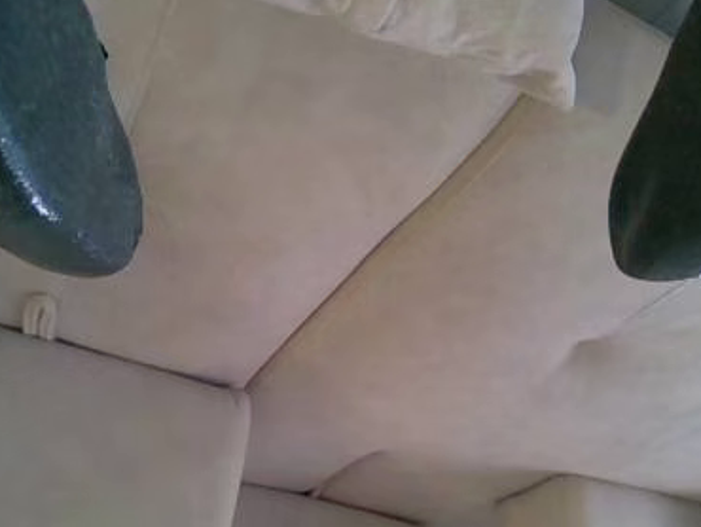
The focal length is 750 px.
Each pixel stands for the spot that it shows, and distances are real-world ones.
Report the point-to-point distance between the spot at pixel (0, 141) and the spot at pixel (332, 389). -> 96.0 centimetres
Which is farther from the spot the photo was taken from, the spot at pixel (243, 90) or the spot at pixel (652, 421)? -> The spot at pixel (652, 421)
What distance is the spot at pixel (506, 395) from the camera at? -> 98.8 centimetres
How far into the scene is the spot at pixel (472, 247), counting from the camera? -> 79.0 centimetres
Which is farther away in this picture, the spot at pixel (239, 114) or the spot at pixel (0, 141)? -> The spot at pixel (239, 114)
